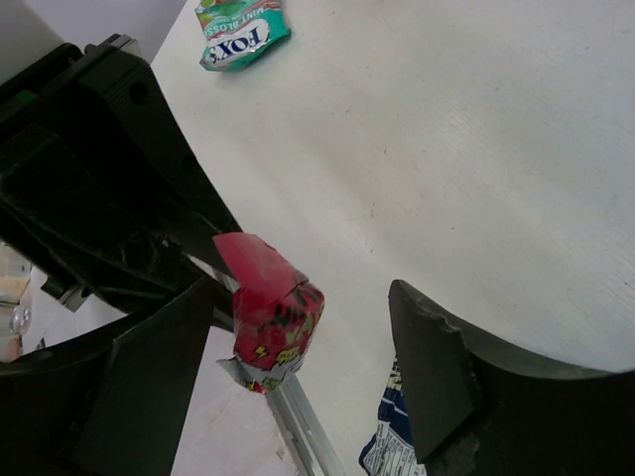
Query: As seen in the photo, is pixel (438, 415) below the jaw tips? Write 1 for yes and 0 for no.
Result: 1.
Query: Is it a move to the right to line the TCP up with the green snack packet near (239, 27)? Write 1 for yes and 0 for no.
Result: 0
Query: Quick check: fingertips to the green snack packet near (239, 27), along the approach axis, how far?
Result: About 16.3 inches along the axis.
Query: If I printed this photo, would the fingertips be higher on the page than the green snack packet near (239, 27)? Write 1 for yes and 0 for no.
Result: 0.
